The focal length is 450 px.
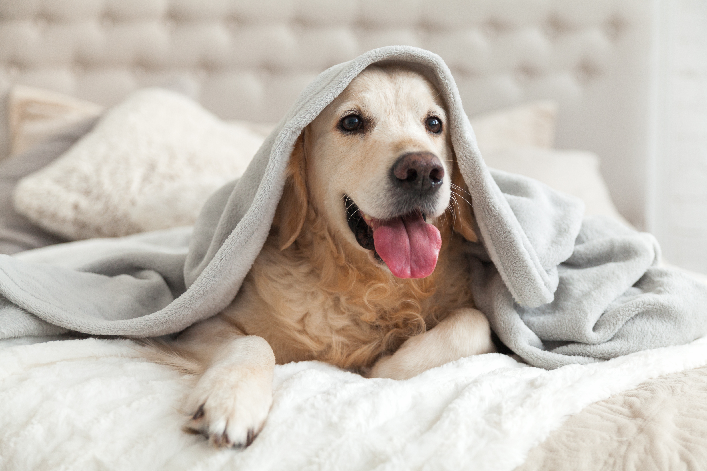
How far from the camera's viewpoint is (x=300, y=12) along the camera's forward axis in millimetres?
3258

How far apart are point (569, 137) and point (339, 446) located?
3.08 m

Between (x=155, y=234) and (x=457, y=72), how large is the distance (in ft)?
7.86

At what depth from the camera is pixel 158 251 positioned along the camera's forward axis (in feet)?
5.37

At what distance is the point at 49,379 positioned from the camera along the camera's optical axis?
927 millimetres

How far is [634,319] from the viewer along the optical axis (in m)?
1.14

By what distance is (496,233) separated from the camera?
45.0 inches

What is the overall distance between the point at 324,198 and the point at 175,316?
513mm

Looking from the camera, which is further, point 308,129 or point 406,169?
point 308,129

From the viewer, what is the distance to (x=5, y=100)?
3139 mm

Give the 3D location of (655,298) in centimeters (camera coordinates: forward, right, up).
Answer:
(113, 75, -16)

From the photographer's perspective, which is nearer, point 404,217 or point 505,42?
point 404,217

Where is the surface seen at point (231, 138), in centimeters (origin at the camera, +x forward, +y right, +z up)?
(249, -67, 53)

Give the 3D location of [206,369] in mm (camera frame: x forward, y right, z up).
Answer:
(1002, -323, -296)

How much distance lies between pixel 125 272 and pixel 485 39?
2895 mm

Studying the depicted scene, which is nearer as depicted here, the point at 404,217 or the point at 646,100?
the point at 404,217

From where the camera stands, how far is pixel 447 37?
10.7 feet

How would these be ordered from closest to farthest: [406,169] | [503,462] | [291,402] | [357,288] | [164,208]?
[503,462] < [291,402] < [406,169] < [357,288] < [164,208]

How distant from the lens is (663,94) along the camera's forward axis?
340cm

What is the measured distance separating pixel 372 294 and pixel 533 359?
455mm

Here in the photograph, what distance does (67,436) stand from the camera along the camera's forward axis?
0.78 metres

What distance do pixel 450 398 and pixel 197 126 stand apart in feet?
6.97

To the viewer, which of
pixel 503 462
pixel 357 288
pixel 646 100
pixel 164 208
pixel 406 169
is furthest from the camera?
pixel 646 100
